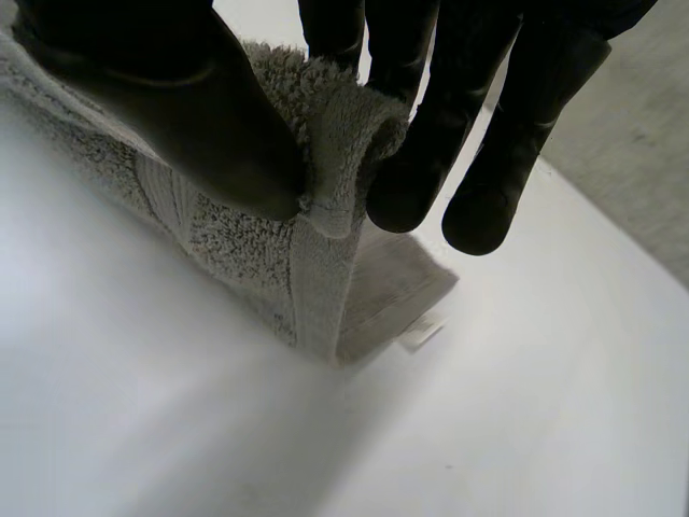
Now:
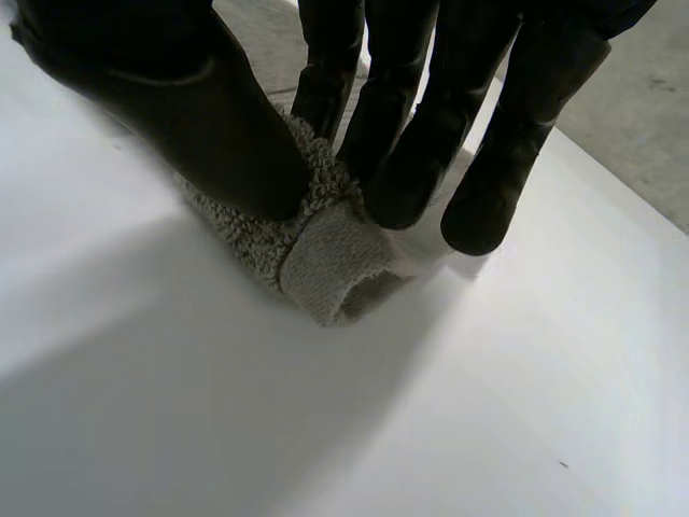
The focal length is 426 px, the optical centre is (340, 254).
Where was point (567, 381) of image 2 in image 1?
[469, 417]
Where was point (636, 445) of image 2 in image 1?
[508, 457]
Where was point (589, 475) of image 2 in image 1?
[464, 473]
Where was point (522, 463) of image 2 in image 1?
[421, 465]
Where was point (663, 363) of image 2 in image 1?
[558, 400]
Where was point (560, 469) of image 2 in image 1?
[445, 469]
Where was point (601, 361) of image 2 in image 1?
[502, 402]
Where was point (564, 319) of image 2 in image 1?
[482, 373]
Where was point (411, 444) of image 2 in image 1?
[357, 454]
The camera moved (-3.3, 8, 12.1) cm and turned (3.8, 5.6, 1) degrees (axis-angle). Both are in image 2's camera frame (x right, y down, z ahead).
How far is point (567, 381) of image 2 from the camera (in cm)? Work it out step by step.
Same point in image 1: (469, 417)
Lens distortion: small
Without the rotation = (469, 417) rotated by (-3.8, -5.6, -1) degrees = (431, 444)
Parallax in x = 431 - 567 = -136 px
Pixels from centre = 431 - 340 = 91 px
Depth = (focal length * move right - pixels from centre * move ahead) / parallax = (426 * (-3.3) - 91 * 12.1) / (-136) = (-1405.8 - 1101.1) / (-136) = -2506.9 / (-136) = 18.4 cm
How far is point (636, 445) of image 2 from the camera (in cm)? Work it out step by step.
Same point in image 1: (508, 457)
Lens distortion: small
Without the rotation = (508, 457) rotated by (-3.8, -5.6, -1) degrees = (470, 483)
Parallax in x = 470 - 636 = -166 px
Pixels from centre = 470 - 340 = 130 px
Depth = (focal length * move right - pixels from centre * move ahead) / parallax = (426 * (-3.3) - 130 * 12.1) / (-166) = (-1405.8 - 1573) / (-166) = -2978.8 / (-166) = 17.9 cm
